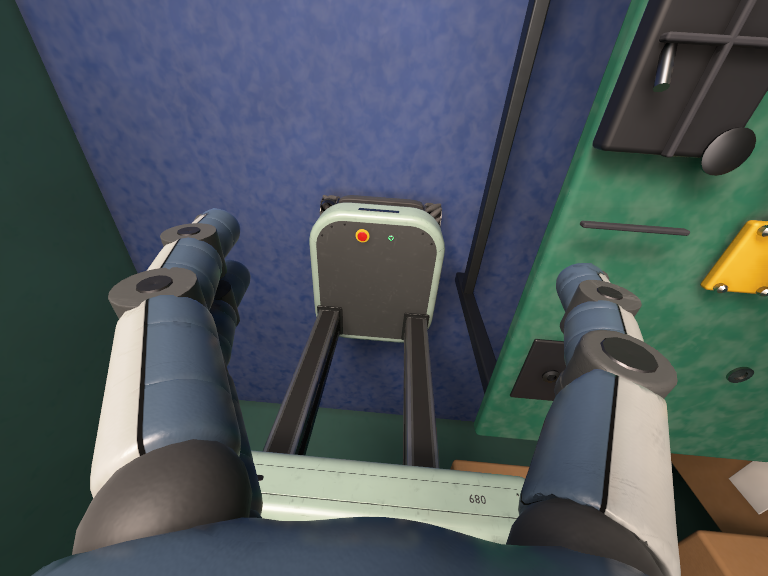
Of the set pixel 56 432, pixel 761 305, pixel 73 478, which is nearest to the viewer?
pixel 761 305

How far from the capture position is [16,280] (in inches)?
39.85

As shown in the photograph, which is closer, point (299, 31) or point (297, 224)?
point (299, 31)

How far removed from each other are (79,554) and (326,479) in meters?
0.471

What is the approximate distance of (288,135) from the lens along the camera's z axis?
111.0 centimetres

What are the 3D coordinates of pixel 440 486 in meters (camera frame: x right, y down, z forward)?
(0.081, 0.284, 0.429)

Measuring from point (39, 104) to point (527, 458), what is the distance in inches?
107.47

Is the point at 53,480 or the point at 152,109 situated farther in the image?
the point at 53,480

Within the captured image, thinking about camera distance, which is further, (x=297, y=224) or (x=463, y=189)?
(x=297, y=224)

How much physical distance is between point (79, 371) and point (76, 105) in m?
1.038

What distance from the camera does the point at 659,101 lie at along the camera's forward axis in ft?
1.170

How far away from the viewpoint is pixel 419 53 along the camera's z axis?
3.140ft

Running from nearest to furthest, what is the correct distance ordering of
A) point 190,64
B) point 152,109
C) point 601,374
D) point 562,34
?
point 601,374 → point 562,34 → point 190,64 → point 152,109

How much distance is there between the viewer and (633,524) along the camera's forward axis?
0.044 metres

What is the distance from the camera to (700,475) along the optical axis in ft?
4.175

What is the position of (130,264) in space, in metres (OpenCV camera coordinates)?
(-1.225, -0.114, 1.447)

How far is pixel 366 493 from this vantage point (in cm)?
41.6

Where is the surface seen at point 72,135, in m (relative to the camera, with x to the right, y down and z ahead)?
(-1.192, -0.584, 1.146)

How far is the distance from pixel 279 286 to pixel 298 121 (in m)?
0.745

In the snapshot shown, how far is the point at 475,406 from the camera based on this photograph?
188.1 centimetres

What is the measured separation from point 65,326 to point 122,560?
66.43 inches

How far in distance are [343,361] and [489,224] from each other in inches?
44.09

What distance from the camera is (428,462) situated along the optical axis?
0.719 metres
